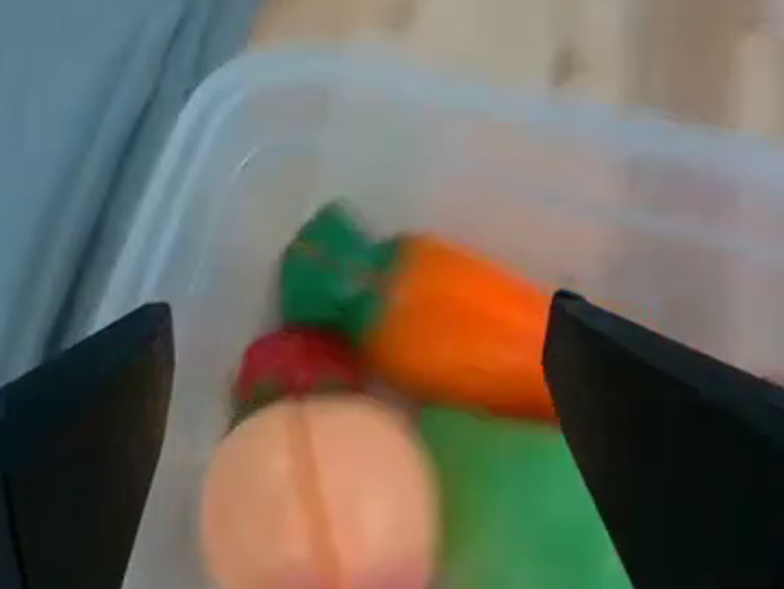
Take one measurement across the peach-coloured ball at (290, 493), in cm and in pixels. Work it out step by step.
Real span ~ 4.8 cm
Endpoints: (205, 493), (435, 493)
Span in pixels = 435 - 205 = 230 px
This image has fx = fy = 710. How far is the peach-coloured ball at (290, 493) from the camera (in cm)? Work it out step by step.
Distance = focal length * real span / span in pixels = 710 * 4.8 / 230 = 14.8 cm
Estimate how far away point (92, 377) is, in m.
0.079
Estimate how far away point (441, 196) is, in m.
0.181
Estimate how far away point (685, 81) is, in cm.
23.3
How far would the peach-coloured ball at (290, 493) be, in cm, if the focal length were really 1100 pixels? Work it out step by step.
Distance = focal length * real span / span in pixels = 1100 * 4.8 / 230 = 23.0 cm
